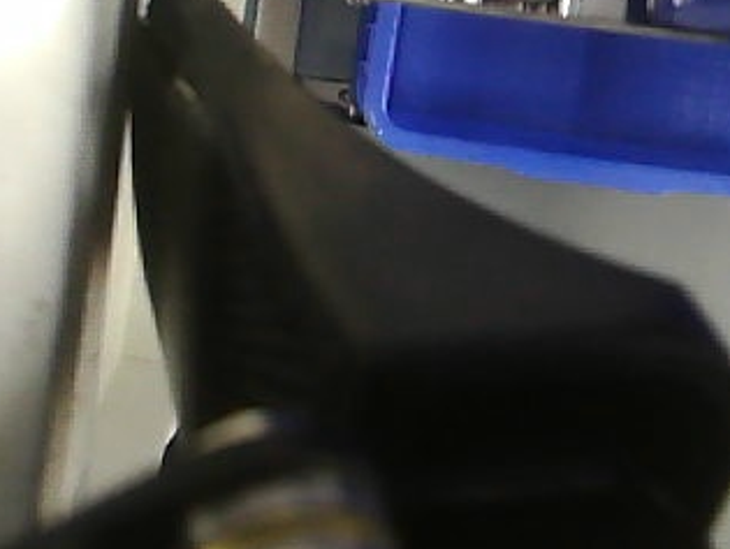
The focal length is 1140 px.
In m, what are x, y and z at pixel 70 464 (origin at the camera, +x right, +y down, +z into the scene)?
(-0.027, 0.018, 0.108)

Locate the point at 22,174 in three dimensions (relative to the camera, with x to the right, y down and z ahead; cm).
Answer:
(-2.7, -0.8, 8.8)

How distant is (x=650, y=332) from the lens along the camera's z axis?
0.064 m

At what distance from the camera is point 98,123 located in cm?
9.5

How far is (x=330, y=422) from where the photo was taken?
2.49 inches

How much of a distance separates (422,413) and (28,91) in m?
0.045

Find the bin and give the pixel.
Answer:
(585, 100)

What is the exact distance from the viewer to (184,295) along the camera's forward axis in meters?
0.103

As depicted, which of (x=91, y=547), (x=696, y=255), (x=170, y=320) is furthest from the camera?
(x=696, y=255)

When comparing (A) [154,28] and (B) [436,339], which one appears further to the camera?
(A) [154,28]

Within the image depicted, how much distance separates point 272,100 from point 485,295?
35 mm

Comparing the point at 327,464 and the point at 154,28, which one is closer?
the point at 327,464

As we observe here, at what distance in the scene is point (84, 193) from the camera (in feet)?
0.301

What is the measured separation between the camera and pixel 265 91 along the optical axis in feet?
0.316

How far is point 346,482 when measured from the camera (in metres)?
0.061

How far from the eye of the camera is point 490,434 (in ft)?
0.205

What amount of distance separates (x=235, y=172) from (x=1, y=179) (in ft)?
0.062
